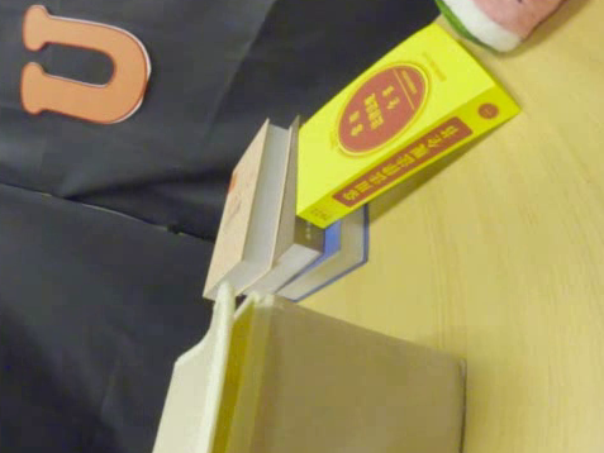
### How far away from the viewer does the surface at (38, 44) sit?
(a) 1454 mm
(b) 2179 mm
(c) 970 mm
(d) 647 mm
d

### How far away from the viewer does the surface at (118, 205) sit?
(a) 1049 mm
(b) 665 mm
a

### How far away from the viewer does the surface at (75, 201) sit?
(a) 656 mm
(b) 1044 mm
b

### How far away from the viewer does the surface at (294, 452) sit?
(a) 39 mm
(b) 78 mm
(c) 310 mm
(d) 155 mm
d

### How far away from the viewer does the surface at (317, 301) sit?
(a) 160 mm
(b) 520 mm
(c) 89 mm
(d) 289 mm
b

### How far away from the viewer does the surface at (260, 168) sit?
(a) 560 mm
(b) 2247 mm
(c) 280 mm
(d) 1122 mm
a

